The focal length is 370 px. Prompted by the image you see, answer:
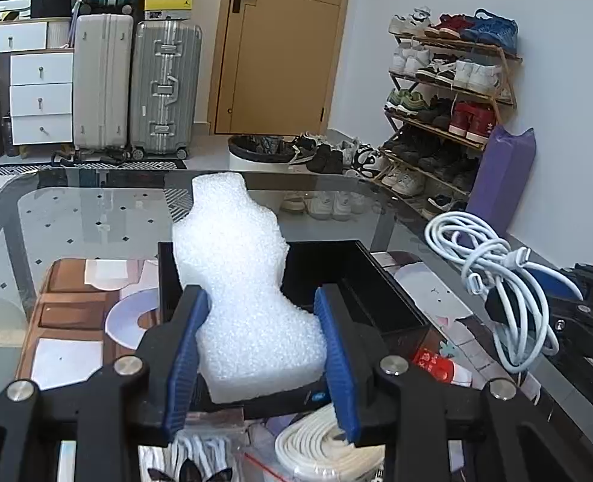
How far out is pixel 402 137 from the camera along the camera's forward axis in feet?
6.17

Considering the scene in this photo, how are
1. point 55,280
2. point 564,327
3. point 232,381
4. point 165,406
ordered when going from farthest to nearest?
point 55,280 → point 564,327 → point 232,381 → point 165,406

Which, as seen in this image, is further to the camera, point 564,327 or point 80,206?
point 80,206

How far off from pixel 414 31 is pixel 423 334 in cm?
173.6

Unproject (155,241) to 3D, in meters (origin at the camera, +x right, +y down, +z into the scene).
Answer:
(-0.164, 0.002, 0.410)

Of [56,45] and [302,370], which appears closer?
[302,370]

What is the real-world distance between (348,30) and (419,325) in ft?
8.65

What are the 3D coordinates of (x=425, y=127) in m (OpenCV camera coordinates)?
(0.628, -0.527, 1.646)

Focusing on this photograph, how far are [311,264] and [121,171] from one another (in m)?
0.42

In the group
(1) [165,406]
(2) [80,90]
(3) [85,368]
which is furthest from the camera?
(2) [80,90]

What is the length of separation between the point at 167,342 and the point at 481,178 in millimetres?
1535

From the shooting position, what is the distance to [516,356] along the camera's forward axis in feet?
0.43

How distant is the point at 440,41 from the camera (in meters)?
1.41

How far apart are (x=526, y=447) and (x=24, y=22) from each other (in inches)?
78.48

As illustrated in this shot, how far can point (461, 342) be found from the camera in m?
0.34

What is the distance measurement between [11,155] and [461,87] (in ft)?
7.42

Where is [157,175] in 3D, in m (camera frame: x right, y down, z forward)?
(-0.234, -0.107, 0.587)

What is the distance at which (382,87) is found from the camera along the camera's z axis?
2.17 meters

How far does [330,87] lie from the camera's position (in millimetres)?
2594

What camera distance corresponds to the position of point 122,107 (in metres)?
1.61

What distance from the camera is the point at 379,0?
2013 mm

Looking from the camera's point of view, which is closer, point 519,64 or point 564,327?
point 564,327

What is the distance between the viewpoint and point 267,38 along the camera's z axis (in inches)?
86.30
